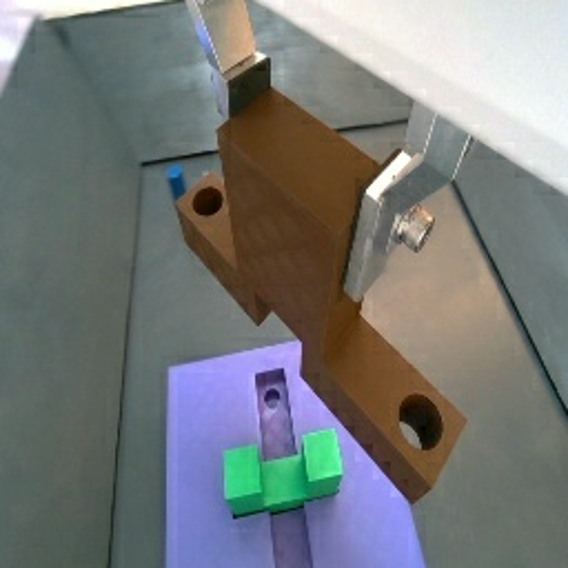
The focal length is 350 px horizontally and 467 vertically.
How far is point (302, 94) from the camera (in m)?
0.65
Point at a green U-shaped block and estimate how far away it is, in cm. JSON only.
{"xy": [254, 484], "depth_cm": 29.0}
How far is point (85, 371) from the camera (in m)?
0.41
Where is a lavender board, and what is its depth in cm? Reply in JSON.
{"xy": [211, 402], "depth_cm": 38.1}
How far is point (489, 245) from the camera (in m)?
0.52
